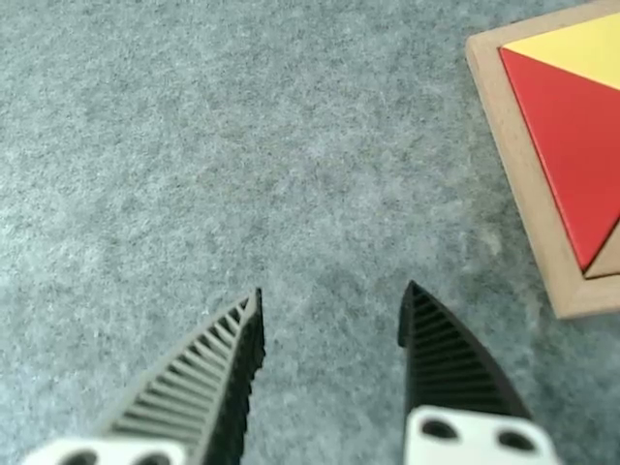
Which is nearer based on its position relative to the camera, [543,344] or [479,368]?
[479,368]

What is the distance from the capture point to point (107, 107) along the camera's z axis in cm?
22.5

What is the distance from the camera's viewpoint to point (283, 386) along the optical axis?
0.515ft

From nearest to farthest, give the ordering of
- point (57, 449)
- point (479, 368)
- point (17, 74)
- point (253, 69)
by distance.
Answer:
point (57, 449), point (479, 368), point (253, 69), point (17, 74)

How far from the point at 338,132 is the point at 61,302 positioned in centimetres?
14.1

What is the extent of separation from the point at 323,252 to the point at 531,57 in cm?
10.5

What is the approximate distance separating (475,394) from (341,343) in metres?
0.07

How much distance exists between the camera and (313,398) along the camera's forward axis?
15.3 centimetres

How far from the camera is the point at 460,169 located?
166mm

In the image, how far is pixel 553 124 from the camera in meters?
0.15

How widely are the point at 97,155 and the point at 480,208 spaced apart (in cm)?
17.7

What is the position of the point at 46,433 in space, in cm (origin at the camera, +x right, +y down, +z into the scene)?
(-10.1, 8.0, 17.4)

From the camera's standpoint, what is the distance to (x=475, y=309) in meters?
0.15

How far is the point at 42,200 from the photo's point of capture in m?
0.22

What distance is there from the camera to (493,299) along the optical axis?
0.489 ft

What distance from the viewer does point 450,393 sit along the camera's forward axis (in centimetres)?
8.9

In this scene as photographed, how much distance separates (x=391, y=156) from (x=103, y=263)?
13.2 centimetres

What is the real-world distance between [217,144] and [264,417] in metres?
0.12

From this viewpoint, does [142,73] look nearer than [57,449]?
No

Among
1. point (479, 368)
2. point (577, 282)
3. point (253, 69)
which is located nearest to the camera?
point (479, 368)

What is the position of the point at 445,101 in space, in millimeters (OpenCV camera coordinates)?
(57, -52, 177)

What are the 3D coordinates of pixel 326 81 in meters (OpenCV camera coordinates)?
(0.011, -0.066, 0.195)

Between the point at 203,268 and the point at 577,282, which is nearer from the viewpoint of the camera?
the point at 577,282
